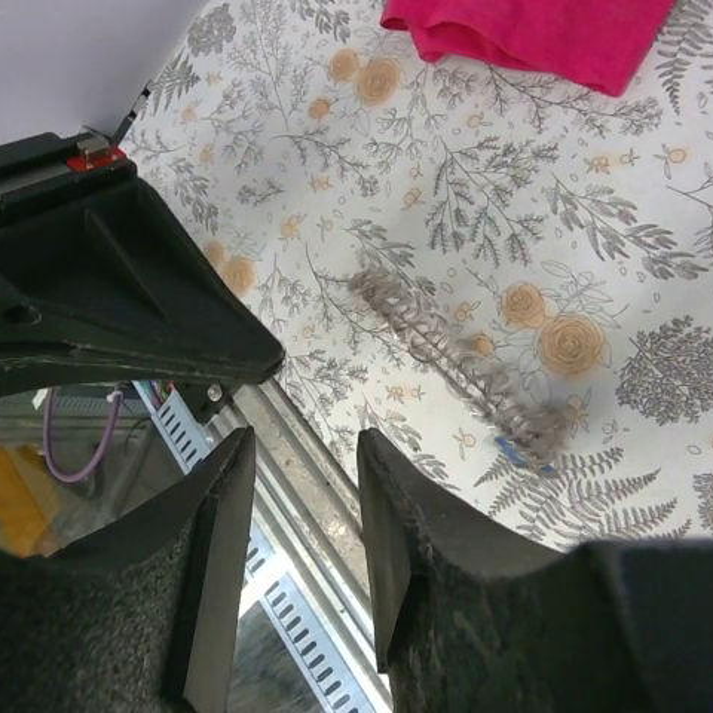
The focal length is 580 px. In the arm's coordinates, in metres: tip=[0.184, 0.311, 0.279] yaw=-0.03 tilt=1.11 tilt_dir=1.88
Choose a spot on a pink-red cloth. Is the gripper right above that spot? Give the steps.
Pink-red cloth: pixel (593, 43)
Spot straight below the gripper: (549, 438)
Error right in the picture ≈ 0.046 m
Error up in the picture ≈ 0.244 m
Picture right, in the arm's axes = (cos(yaw), sin(yaw)) = (cos(-0.03), sin(-0.03)) = (1.000, -0.030)
Picture up, in the arm's axes = (-sin(yaw), cos(yaw)) = (0.030, 1.000)
Move = error right * picture right + error up * picture up = 0.046 * (1.000, -0.030) + 0.244 * (0.030, 1.000) = (0.053, 0.243) m
New position = tip + move = (0.184, 0.311) + (0.053, 0.243) = (0.237, 0.554) m
Length of the move = sqrt(0.053^2 + 0.243^2) = 0.249 m
Lined up (within 0.02 m)? 0.249 >= 0.02, so no
